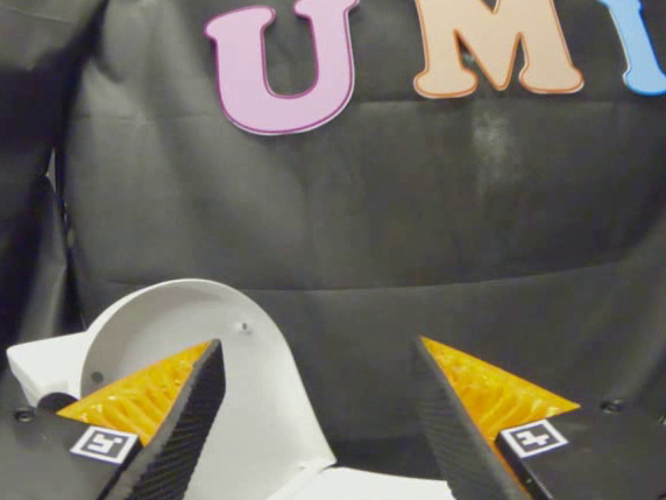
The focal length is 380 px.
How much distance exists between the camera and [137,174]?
65.9cm

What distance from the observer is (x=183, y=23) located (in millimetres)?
603

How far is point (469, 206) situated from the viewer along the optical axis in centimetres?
59.9

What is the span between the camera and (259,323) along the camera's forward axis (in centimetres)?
49.6

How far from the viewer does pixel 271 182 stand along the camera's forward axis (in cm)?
64.2

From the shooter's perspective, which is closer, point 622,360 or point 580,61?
point 580,61

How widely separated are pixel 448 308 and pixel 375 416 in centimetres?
28.2

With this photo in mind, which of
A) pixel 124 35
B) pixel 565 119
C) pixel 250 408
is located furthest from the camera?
pixel 124 35

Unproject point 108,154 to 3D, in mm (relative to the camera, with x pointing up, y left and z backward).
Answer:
(207, 454, -653)

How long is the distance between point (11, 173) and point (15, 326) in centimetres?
32.5

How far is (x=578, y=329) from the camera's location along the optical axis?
61.4 cm

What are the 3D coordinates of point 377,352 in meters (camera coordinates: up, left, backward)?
(-0.211, -0.079, -0.656)

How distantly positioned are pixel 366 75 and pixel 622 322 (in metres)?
0.747

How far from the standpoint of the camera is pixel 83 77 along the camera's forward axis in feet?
2.037

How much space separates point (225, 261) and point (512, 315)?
52.7 cm

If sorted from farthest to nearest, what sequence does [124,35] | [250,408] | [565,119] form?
[124,35] → [565,119] → [250,408]

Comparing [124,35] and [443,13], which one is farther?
[124,35]

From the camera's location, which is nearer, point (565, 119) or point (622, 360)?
point (565, 119)

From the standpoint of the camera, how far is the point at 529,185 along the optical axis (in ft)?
1.894

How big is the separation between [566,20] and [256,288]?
0.829 meters

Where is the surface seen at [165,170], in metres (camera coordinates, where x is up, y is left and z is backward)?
(0.164, 0.316, -0.657)

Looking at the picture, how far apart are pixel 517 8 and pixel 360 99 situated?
368 mm

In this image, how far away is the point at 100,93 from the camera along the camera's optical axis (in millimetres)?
633
